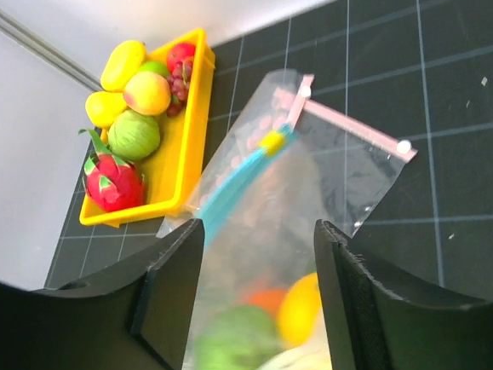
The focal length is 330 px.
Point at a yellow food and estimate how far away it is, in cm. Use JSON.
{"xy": [128, 54], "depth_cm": 65.9}
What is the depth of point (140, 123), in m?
0.611
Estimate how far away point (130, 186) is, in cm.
58.0
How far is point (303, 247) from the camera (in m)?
0.432
